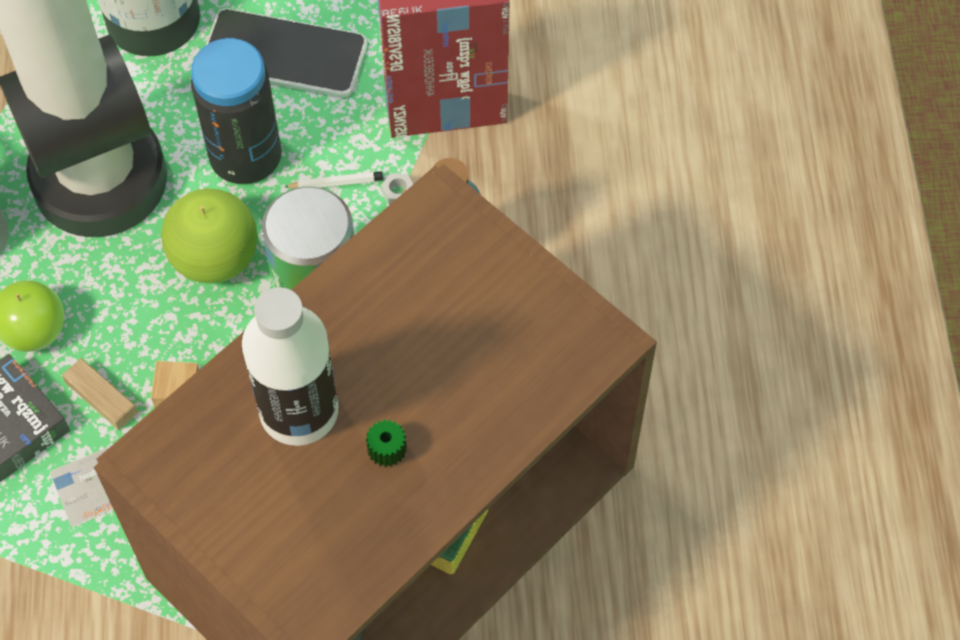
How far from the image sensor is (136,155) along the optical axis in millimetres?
1640

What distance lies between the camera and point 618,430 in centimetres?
148.1

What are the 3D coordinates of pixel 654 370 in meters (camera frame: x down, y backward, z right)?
(0.042, -1.584, 0.147)

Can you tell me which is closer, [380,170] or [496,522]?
[496,522]

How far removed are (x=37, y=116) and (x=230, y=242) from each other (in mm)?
186

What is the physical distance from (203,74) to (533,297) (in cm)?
38.1

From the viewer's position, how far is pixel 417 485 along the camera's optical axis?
50.75 inches

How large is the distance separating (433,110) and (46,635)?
0.56 m

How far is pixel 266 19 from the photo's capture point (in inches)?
68.49

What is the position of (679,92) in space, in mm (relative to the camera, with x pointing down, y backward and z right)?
(-207, -1712, 181)

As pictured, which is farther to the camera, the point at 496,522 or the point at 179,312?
the point at 179,312

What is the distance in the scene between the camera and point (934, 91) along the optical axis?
2.66 m

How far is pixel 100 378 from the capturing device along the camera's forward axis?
1.56 metres

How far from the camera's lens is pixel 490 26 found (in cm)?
156.2

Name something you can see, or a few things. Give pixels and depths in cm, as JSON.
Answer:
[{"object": "gear", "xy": [386, 443], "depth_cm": 128.0}, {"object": "phone", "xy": [297, 50], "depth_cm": 172.4}]

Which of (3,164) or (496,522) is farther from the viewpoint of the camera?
(3,164)

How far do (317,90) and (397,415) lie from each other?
19.22 inches

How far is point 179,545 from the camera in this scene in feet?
4.16
